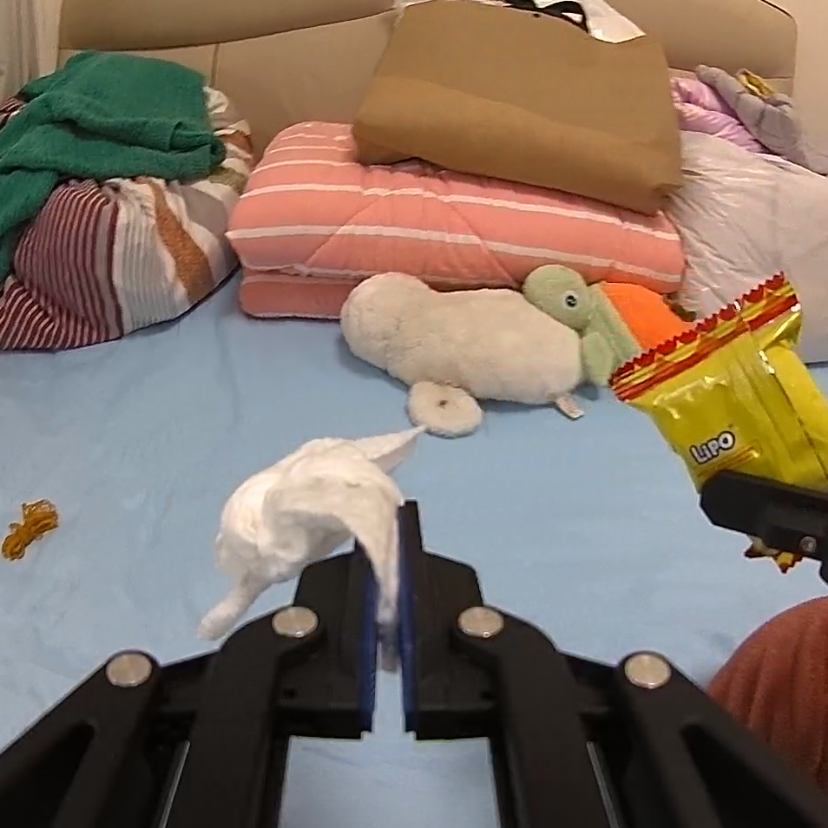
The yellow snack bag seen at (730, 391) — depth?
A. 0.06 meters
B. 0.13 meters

B.

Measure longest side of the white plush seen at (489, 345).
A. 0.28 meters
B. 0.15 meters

A.

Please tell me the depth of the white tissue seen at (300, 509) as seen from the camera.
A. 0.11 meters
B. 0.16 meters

A.

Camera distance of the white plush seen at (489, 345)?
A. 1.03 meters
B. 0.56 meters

B.

